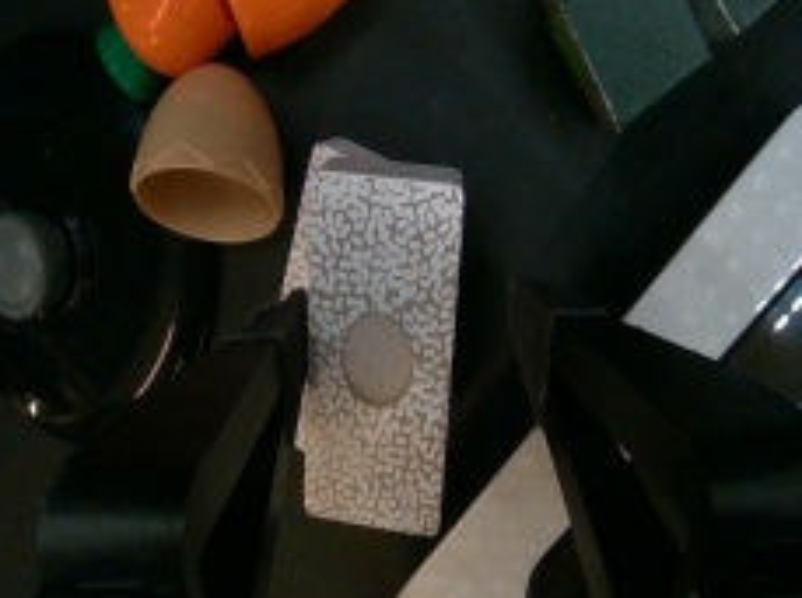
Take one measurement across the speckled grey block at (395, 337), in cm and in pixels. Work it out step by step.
Real size ≈ 3.5 cm
Edges: (312, 332), (449, 341)
Apparent size = √((449 − 312)² + (341 − 332)²) = 137 px
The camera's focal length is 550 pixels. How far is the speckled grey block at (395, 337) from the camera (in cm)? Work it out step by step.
Distance from the camera = focal length × real size ÷ apparent size = 550 × 3.5 ÷ 137 = 14.1 cm
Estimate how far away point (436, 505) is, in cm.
14.3
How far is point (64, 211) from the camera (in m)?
0.178
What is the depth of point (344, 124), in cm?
17.0
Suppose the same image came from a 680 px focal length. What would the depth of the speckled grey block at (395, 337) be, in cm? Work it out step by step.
Distance from the camera = focal length × real size ÷ apparent size = 680 × 3.5 ÷ 137 = 17.4 cm
